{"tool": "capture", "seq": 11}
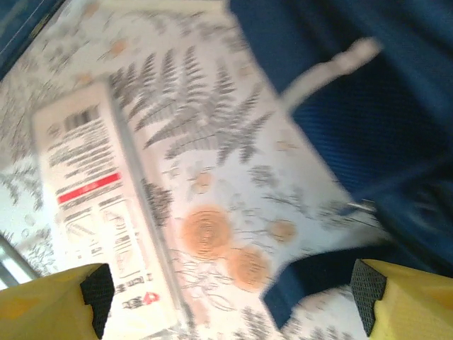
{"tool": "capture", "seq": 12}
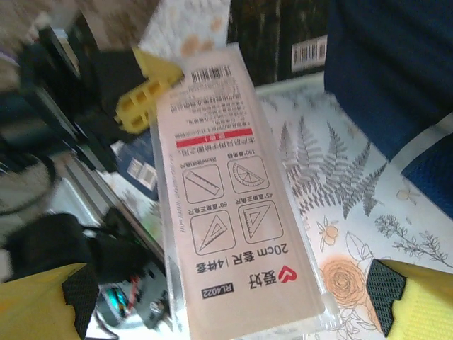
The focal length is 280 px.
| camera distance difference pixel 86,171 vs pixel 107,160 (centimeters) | 31 |
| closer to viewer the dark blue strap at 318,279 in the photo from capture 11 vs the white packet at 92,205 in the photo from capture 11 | dark blue strap |
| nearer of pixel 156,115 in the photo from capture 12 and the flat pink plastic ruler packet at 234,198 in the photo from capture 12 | flat pink plastic ruler packet at 234,198 in the photo from capture 12 |
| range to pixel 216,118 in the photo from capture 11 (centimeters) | 23 |
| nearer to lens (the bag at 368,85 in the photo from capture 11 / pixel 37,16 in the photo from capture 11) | bag at 368,85 in the photo from capture 11 |
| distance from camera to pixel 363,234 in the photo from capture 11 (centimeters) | 20 |
